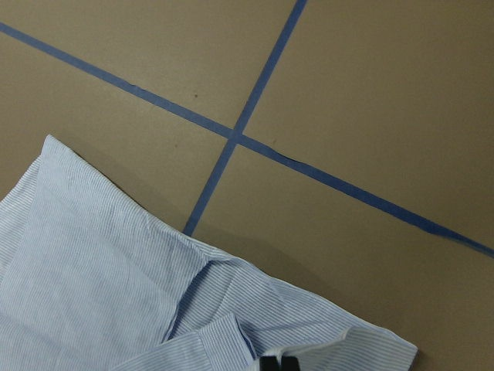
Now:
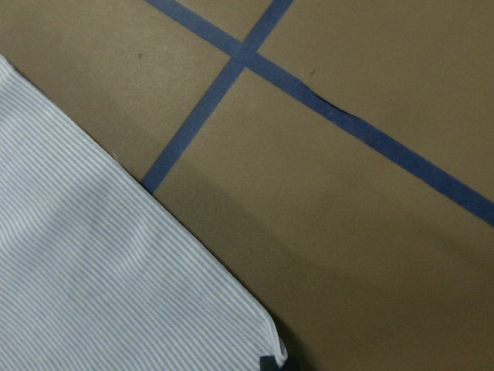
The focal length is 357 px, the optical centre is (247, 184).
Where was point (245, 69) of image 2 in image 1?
[237, 145]
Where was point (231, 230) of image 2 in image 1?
[244, 237]
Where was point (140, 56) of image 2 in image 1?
[175, 146]
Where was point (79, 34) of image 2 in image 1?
[137, 138]
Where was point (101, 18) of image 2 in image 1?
[148, 127]
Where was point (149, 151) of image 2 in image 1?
[190, 200]
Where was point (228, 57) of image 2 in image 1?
[226, 139]
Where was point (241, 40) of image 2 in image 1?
[232, 128]
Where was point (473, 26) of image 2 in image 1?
[358, 102]
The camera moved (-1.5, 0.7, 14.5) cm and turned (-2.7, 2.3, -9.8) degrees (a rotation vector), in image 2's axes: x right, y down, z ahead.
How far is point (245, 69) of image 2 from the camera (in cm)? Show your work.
Same point in image 1: (237, 145)
Lens distortion: small
Without the rotation = (237, 145) rotated by (2.7, -2.3, 9.8) degrees = (231, 126)
Shift in y = 126 - 69 = 57 px
Pixels from centre = 126 - 184 = -58 px
Depth = (focal length × move down - pixels from centre × move ahead) / shift = (357 × 0.7 - (-58) × 14.5) / 57 = (249.9 - (-841)) / 57 = 1090.9 / 57 = 19.1 cm
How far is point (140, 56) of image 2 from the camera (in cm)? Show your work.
Same point in image 1: (175, 146)
Lens distortion: small
Without the rotation = (175, 146) rotated by (2.7, -2.3, 9.8) degrees = (169, 115)
Shift in y = 115 - 56 = 59 px
Pixels from centre = 115 - 184 = -69 px
Depth = (focal length × move down - pixels from centre × move ahead) / shift = (357 × 0.7 - (-69) × 14.5) / 59 = (249.9 - (-1000.5)) / 59 = 1250.4 / 59 = 21.2 cm
